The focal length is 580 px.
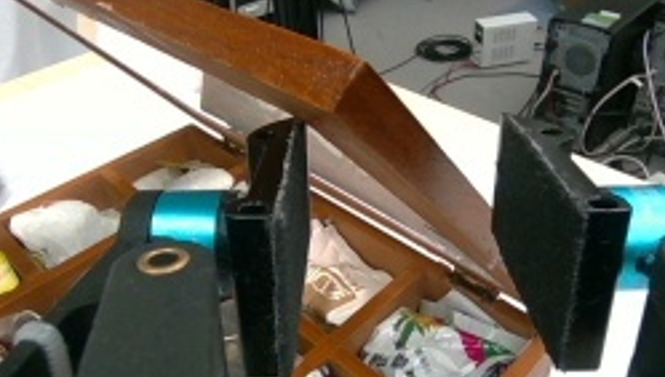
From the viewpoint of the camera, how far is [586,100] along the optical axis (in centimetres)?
147.8

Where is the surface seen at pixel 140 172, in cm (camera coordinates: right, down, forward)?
(-11.4, -0.9, 35.2)

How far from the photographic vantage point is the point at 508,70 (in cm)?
198.6

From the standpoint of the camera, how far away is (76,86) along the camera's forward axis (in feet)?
1.83

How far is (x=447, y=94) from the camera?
1.88m

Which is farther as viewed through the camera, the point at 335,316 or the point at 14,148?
the point at 14,148

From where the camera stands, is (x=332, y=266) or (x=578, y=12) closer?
(x=332, y=266)

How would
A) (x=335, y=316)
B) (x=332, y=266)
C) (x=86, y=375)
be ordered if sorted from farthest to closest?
(x=332, y=266), (x=335, y=316), (x=86, y=375)

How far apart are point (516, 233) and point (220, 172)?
0.813 ft

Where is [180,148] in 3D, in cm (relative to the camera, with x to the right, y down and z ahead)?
(-9.4, -2.5, 36.6)

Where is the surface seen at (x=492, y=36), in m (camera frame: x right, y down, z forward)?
(0.540, -0.512, 1.936)

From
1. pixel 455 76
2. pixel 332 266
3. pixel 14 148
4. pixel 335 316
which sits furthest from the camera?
pixel 455 76

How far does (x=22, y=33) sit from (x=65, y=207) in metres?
1.60

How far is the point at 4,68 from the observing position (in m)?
1.66

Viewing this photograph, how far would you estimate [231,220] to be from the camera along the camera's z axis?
0.08 metres

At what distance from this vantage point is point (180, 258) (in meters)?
0.07

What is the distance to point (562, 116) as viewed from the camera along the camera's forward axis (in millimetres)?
1550

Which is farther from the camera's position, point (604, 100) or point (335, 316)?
point (604, 100)

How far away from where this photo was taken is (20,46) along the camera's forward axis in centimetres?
166.9

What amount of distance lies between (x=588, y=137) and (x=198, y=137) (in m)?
1.41

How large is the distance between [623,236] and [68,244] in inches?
10.74

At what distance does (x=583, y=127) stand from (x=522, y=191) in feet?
5.10

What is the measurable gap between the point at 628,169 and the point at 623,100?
19.4cm
